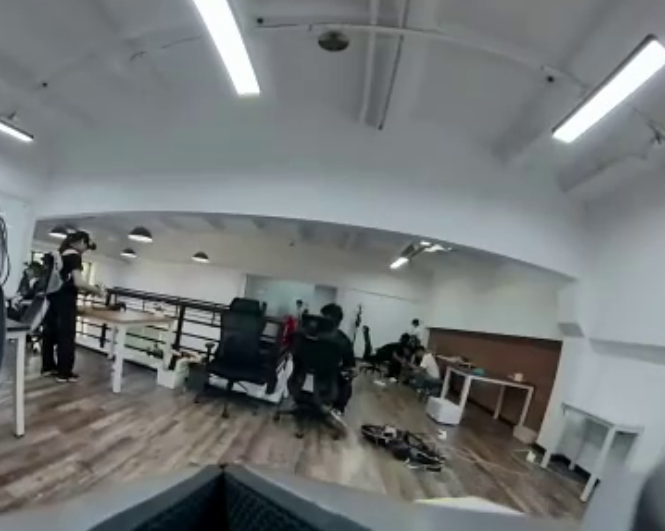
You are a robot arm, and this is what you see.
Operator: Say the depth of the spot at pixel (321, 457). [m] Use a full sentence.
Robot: The spot at pixel (321, 457) sits 1.93 meters from the camera.
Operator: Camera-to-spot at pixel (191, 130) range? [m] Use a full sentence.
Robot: The z-distance from the camera to the spot at pixel (191, 130) is 3.33 meters.
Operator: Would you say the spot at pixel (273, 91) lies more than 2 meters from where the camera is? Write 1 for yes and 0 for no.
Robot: 1
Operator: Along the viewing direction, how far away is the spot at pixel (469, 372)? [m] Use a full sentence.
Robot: The camera's distance to the spot at pixel (469, 372) comes out to 4.30 meters.
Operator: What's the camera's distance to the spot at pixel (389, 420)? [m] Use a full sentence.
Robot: Looking through the camera, the spot at pixel (389, 420) is about 3.31 meters away.
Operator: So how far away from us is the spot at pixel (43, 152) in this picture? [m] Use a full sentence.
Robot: The spot at pixel (43, 152) sits 2.99 meters from the camera.
